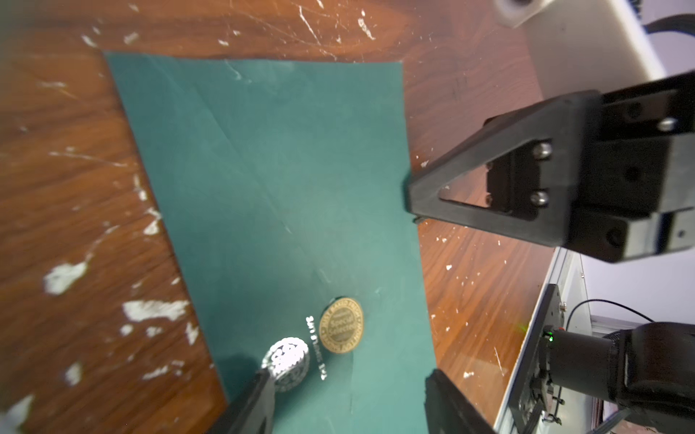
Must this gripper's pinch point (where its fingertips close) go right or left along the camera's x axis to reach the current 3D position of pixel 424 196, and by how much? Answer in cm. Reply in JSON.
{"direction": "right", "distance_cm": 4.1}

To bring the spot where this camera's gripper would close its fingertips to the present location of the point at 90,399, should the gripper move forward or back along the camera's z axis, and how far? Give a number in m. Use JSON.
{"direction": "back", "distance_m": 0.028}

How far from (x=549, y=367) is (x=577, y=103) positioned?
0.32 metres

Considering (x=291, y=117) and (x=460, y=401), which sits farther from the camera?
(x=291, y=117)

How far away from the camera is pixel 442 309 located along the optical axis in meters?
0.18

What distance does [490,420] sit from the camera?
0.23 m

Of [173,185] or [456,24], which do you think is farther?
[456,24]

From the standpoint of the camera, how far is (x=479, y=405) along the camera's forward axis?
213mm

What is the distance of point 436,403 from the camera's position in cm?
8.0

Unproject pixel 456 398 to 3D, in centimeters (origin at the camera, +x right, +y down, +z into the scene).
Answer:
(3.4, 4.7, 7.6)

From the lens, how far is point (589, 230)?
0.11 meters

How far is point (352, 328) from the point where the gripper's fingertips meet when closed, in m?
0.03

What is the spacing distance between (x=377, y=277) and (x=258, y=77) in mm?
104

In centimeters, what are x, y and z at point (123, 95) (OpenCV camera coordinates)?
(-6.7, -4.0, 7.3)

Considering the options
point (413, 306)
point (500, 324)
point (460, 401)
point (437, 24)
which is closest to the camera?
point (460, 401)

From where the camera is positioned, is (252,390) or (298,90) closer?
(252,390)

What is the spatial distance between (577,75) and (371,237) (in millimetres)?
121

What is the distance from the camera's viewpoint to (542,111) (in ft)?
0.35

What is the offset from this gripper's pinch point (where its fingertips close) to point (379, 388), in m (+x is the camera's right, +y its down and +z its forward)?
(0.017, 0.026, 0.036)

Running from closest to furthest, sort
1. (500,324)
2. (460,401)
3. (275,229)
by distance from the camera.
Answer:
(460,401) → (275,229) → (500,324)

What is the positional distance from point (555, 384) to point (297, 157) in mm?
391

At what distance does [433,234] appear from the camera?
0.17 metres

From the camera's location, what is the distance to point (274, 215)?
0.332 feet

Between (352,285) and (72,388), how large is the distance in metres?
0.10

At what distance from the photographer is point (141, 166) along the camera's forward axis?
76mm

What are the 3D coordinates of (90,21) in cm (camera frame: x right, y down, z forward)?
(-7.3, -5.7, 6.9)

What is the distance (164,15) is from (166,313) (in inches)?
3.58
